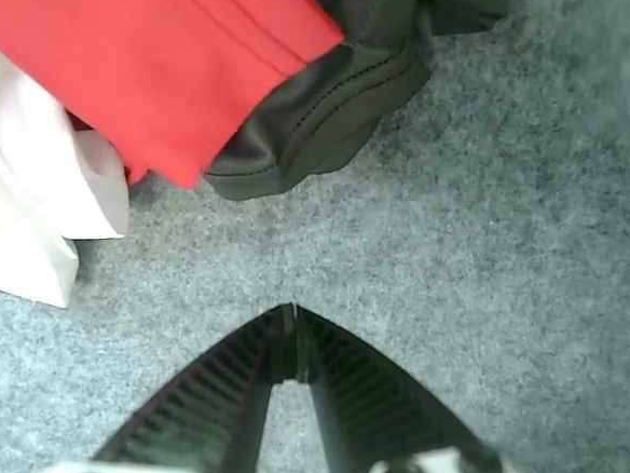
- Camera-wise, pixel (396, 286) or pixel (380, 7), which is closer?
- pixel (380, 7)
- Could you estimate how far pixel (21, 254) is from the camera?
- about 13.6 centimeters
- how far behind pixel (219, 37), depth-wise, is pixel (287, 171)?
- about 3.3 centimeters
- Camera-to-pixel (236, 108) range?
- about 10.9 centimeters
- How far back from the lens is pixel (203, 62)?
- about 9.9 centimeters
